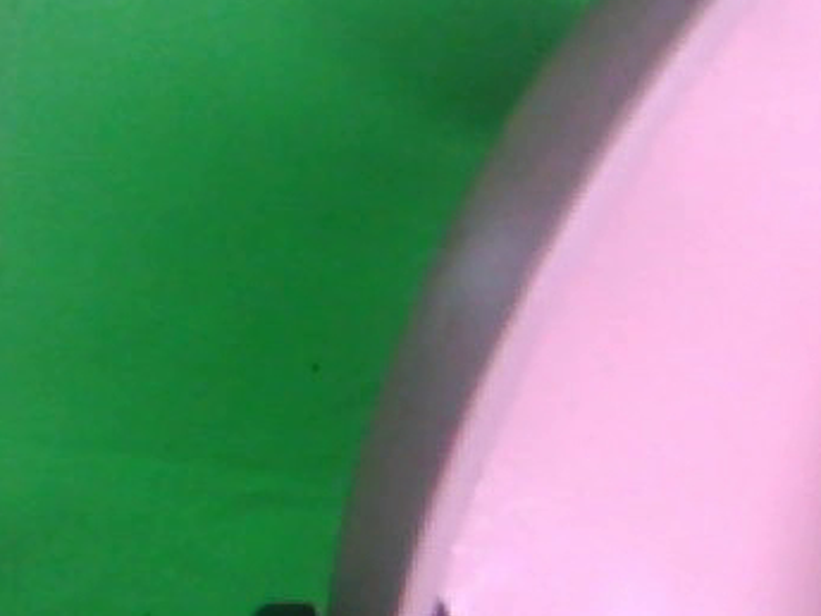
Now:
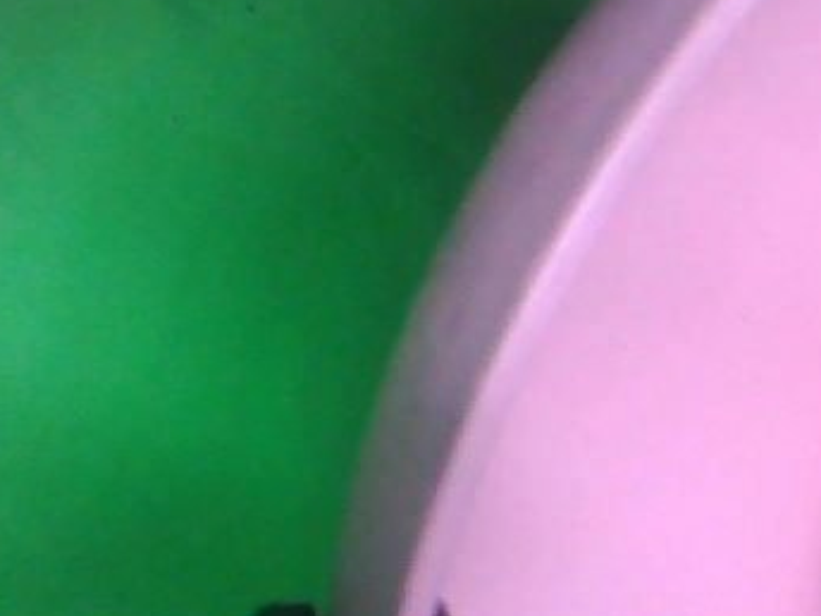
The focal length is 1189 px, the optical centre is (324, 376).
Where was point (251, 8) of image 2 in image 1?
out of view
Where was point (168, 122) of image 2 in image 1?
out of view
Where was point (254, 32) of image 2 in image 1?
out of view
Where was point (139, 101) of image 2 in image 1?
out of view
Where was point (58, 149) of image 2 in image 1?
out of view
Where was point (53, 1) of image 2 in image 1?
out of view
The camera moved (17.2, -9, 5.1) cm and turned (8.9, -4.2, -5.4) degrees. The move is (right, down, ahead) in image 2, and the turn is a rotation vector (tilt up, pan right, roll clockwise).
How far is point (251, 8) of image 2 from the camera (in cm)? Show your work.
Same point in image 1: out of view, so can't triangulate
Estimated depth: about 21.9 cm
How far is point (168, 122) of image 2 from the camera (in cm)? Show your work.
Same point in image 1: out of view, so can't triangulate
Estimated depth: about 21.6 cm
